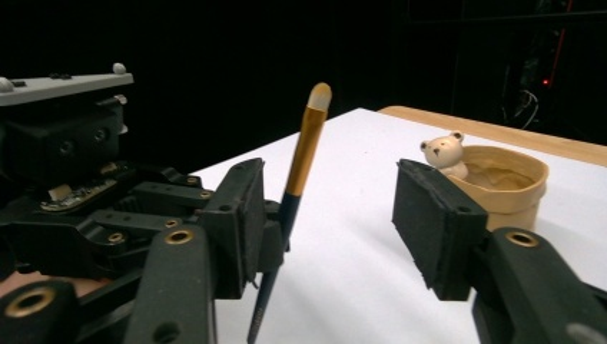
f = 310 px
What is the distance between the camera and the spot at (201, 204)? Give it in cm.
Answer: 16.1 centimeters
Could you work out the distance between the spot at (281, 297) and the spot at (201, 204)? Give it in cm.
Answer: 13.7 centimeters
What's the depth to the spot at (284, 228)? Give it in cm.
Answer: 13.5 centimeters
What's the as-the-crow-flies distance from the spot at (47, 115) to the spot at (430, 232)? Give it in cm.
Answer: 17.0 centimeters
